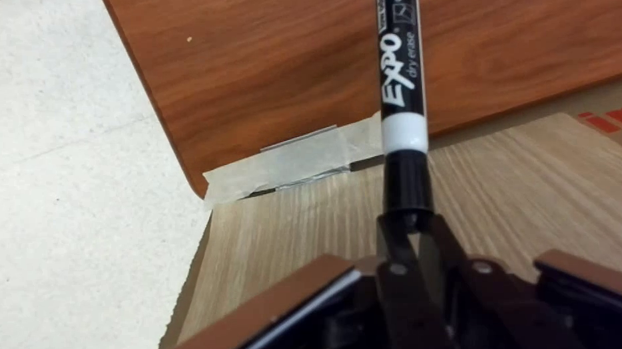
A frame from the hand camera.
Depth-wise, of the marker @ x=400, y=65 and point x=266, y=158, the nearer is the marker @ x=400, y=65.
Between point x=104, y=79 and point x=595, y=22, the one closer to the camera is point x=595, y=22.
The range from the camera to point x=91, y=96 is 1006 millimetres.
Point x=154, y=196 appears at a camera distance of 1064 millimetres.
The range from the camera to point x=261, y=49 is 267 millimetres.
